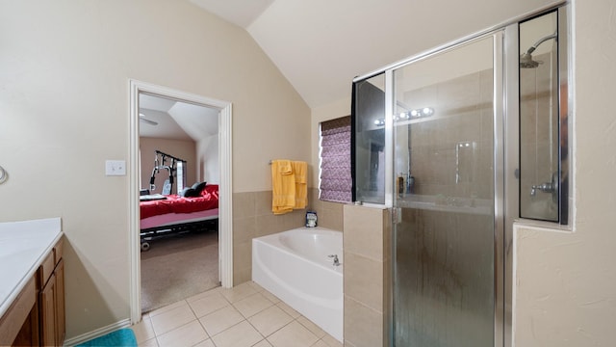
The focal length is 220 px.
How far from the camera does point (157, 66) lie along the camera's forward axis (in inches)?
72.7

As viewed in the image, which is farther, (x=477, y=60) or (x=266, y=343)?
(x=266, y=343)

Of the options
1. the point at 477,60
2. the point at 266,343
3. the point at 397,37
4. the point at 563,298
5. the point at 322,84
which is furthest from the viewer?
the point at 322,84

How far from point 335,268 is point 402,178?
89cm

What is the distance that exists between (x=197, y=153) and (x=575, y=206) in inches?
292

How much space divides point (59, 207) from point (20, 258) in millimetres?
610

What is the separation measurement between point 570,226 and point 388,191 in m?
0.75

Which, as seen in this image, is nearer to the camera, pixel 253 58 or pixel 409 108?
pixel 409 108

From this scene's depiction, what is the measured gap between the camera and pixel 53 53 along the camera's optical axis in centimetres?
146

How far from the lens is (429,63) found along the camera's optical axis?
3.97 ft

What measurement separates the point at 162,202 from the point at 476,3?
4.49 metres

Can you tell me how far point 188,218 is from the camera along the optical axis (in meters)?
3.95

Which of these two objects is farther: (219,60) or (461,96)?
(219,60)

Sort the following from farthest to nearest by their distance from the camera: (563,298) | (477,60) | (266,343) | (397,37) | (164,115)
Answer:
1. (164,115)
2. (397,37)
3. (266,343)
4. (477,60)
5. (563,298)

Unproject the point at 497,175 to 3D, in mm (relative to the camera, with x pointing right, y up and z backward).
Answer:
(835, -11, -972)

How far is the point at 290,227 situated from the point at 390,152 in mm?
1891

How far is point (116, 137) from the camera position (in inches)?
65.3

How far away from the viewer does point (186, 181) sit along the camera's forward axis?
6594mm

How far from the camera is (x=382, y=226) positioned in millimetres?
1261

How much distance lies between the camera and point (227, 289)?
226 cm

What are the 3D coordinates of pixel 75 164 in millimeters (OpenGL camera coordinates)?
(-1611, 63, -1525)

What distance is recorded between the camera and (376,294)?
1.30m

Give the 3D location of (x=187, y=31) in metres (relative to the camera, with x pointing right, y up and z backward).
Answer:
(-1.10, 1.30, -2.01)
